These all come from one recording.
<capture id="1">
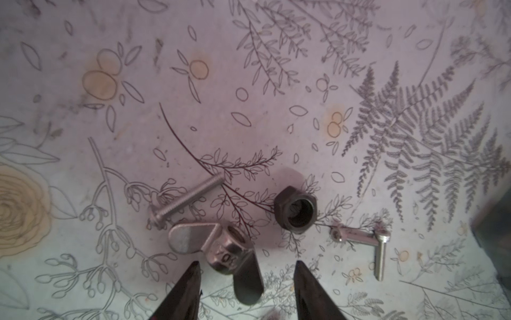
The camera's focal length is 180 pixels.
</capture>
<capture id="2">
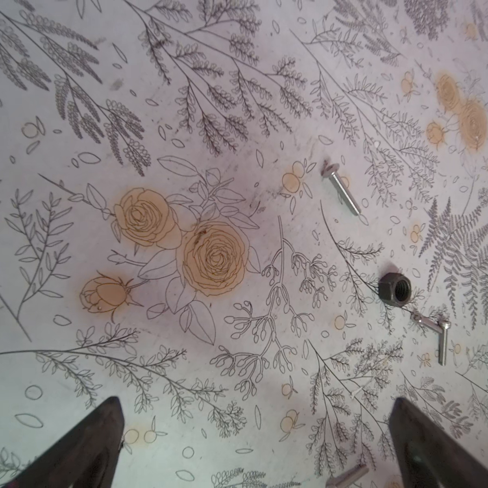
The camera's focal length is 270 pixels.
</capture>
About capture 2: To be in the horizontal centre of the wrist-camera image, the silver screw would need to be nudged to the left.
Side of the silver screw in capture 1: left.
